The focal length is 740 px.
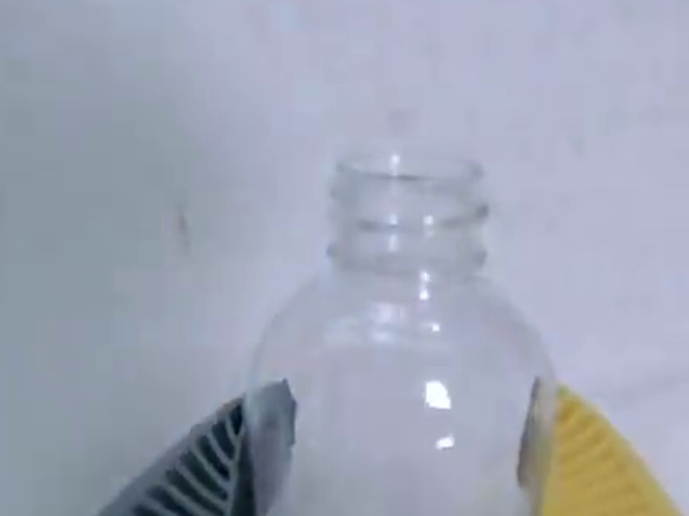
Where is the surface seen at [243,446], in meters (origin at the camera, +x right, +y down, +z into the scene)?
(-0.019, 0.036, 0.139)

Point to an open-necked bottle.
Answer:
(406,277)

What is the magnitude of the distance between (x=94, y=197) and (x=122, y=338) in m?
0.051

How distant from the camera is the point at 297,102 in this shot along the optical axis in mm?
246

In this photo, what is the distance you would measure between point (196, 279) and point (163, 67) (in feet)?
0.236

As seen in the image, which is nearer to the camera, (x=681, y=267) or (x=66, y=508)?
(x=681, y=267)

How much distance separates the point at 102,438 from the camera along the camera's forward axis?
0.894 feet

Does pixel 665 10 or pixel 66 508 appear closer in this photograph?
pixel 665 10

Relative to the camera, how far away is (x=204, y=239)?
0.257m

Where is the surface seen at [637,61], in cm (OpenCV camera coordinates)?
(8.6, -5.8, 21.9)

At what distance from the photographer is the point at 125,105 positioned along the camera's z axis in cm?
26.0

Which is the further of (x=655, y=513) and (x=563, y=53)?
(x=563, y=53)

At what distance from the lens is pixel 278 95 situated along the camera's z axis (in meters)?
0.248

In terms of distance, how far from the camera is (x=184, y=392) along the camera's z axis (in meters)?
0.263

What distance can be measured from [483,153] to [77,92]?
5.56 inches

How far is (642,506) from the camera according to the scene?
0.116 metres

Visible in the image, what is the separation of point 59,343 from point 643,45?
22.0 centimetres

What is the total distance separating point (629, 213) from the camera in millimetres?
221
